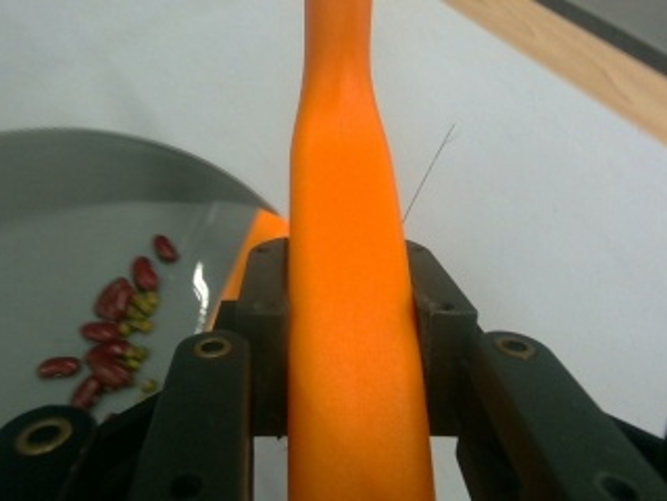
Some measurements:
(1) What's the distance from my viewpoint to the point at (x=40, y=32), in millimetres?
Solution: Looks like 264 millimetres.
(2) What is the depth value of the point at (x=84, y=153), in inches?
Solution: Somewhere near 7.4 inches.
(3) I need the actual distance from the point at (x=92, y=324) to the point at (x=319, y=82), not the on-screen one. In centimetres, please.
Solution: Somewhere around 12.7 centimetres.
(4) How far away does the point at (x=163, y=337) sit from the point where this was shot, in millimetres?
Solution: It's roughly 174 millimetres from the lens.
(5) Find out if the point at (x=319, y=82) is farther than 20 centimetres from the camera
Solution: no
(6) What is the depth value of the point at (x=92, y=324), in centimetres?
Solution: It's about 17.0 centimetres away.
